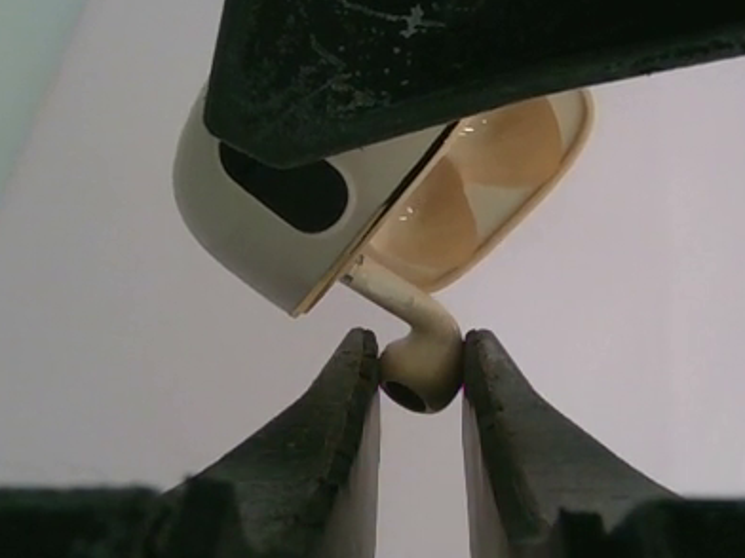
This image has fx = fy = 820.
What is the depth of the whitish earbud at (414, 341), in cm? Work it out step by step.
True size ≈ 2.5 cm
Endpoints: (386, 268), (440, 408)
Size in the image = √((440 − 386)² + (408 − 268)²) = 150 px
Depth = focal length × true size / size in the image = 820 × 2.5 / 150 = 13.7 cm
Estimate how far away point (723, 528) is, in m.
0.033
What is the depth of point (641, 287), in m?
0.775
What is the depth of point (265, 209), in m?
0.113
